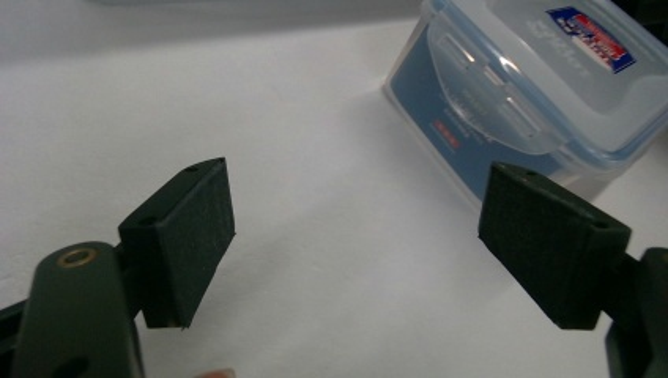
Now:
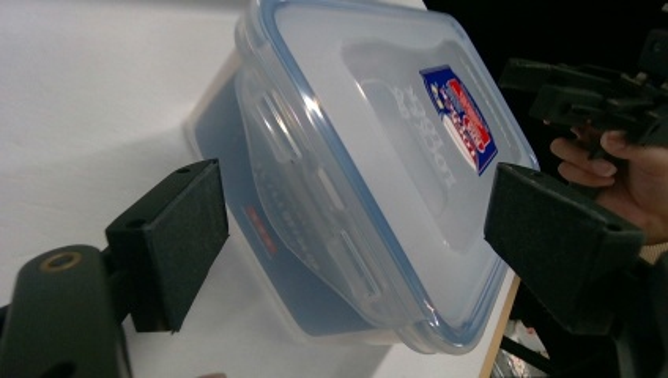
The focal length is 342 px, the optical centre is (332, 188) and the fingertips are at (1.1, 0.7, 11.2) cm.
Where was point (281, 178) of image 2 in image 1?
[461, 84]
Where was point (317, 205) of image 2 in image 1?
[487, 89]
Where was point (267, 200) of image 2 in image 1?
[452, 106]
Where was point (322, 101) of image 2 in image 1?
[482, 30]
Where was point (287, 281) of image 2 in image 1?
[467, 165]
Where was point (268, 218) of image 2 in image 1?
[453, 119]
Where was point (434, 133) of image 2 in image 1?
[564, 45]
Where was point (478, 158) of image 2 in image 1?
[612, 62]
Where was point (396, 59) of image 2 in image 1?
[527, 3]
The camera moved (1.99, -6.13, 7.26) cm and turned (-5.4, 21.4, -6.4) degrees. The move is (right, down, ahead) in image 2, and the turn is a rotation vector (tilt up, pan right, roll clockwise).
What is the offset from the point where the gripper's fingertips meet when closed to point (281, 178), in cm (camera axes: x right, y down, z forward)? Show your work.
Match in image 1: (461, 84)
Lens distortion: small
With the camera's turn undone = (461, 84) rotated by (5.4, -21.4, 6.4) degrees = (341, 64)
Disparity in y = 64 − 178 = -114 px
Pixels from centre = 64 − 188 = -124 px
Depth = (focal length × move down − pixels from centre × move ahead) ÷ disparity = (342 × (-6.13) − (-124) × 7.26) ÷ (-114) = (-2096.46 − (-900.24)) ÷ (-114) = -1196.22 ÷ (-114) = 10.5 cm
Right of the camera = (x − centre x) × depth ÷ focal length = (281 − 332) × 10.5 ÷ 342 = -1.6 cm
Down from the camera = (y − centre y) × depth ÷ focal length = (178 − 188) × 10.5 ÷ 342 = -0.3 cm
Offset = (right, down, depth) − fingertips = (-1.6, -0.3, 10.5) − (1.1, 0.7, 11.2) = (-2.7, -1.0, -0.7) cm
Between the fingers? maybe
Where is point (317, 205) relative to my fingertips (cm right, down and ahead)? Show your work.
Match in image 1: (487, 89)
Lens distortion: small
With the camera's turn undone = (487, 89) rotated by (5.4, -21.4, 6.4) degrees = (363, 74)
Disparity in y = 74 − 205 = -131 px
Pixels from centre = 74 − 188 = -114 px
Depth = (focal length × move down − pixels from centre × move ahead) ÷ disparity = (342 × (-6.13) − (-114) × 7.26) ÷ (-131) = (-2096.46 − (-827.64)) ÷ (-131) = -1268.82 ÷ (-131) = 9.7 cm
Right of the camera = (x − centre x) × depth ÷ focal length = (317 − 332) × 9.7 ÷ 342 = -0.4 cm
Down from the camera = (y − centre y) × depth ÷ focal length = (205 − 188) × 9.7 ÷ 342 = 0.5 cm
Offset = (right, down, depth) − fingertips = (-0.4, 0.5, 9.7) − (1.1, 0.7, 11.2) = (-1.5, -0.2, -1.5) cm
Between the fingers? yes
